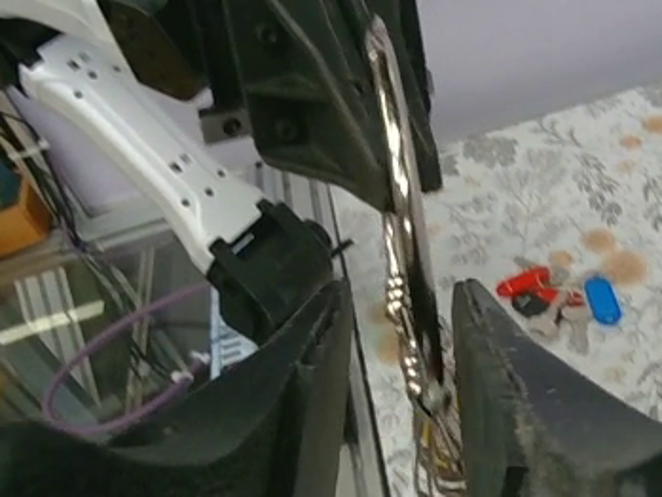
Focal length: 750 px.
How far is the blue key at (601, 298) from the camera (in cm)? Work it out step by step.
Real span ≈ 4.4 cm
Edge pixels: (593, 277), (612, 325)
Apparent span = √((612 - 593)² + (325 - 277)²) = 52 px
Distance from the camera = focal length · real span / apparent span = 750 · 4.4 / 52 = 63.5 cm
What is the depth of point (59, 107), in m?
0.525
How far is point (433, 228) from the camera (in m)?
0.723
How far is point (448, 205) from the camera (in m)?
0.743
